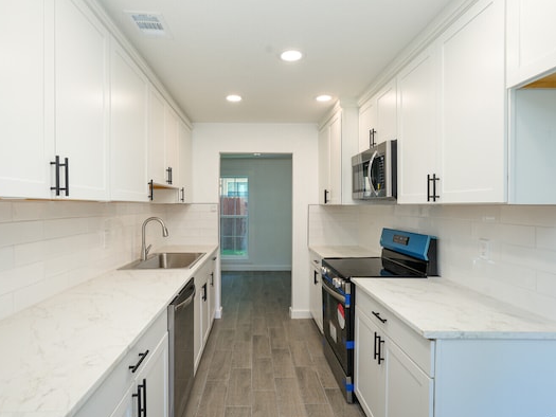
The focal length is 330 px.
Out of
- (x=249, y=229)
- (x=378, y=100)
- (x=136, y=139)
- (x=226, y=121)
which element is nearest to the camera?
(x=136, y=139)

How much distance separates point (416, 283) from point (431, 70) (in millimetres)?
1265

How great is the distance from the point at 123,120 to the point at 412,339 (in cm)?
188

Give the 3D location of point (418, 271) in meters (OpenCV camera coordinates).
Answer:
(1.00, 0.45, 2.40)

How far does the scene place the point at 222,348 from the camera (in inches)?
124

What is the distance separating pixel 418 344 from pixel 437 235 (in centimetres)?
112

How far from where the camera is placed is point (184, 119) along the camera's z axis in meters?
3.49

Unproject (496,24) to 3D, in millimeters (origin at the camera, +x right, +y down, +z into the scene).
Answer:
(886, -751, 1386)

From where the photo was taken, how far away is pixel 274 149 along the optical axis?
4.01 m

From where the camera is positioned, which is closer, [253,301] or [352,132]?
[352,132]

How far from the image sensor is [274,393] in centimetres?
247

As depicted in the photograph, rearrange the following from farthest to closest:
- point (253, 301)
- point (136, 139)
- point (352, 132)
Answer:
point (253, 301) → point (352, 132) → point (136, 139)

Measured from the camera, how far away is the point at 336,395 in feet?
8.06

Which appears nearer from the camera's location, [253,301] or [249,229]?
[253,301]

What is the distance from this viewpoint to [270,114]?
3636 millimetres

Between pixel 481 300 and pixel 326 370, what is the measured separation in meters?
1.51

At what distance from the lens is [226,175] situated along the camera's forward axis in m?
6.85

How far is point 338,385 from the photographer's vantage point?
257 centimetres

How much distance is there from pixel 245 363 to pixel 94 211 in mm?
1827

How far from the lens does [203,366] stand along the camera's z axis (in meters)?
2.79

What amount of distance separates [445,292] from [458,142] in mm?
851

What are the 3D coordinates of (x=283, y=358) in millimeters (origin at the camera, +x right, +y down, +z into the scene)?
(41, 1380, 3021)
